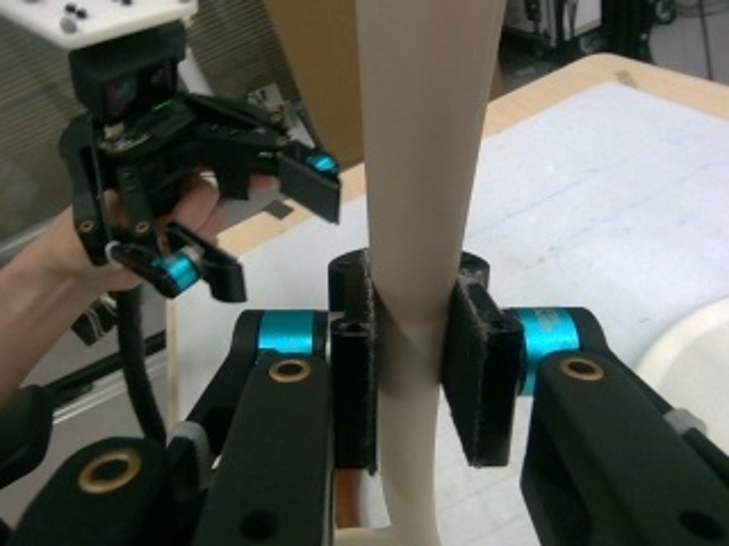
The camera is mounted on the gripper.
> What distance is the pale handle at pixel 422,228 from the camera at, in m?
0.074
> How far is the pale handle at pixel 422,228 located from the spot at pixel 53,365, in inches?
72.3
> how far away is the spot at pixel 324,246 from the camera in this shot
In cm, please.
46.9
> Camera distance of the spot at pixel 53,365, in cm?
157.3
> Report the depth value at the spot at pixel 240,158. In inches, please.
10.0
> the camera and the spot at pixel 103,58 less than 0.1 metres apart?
No
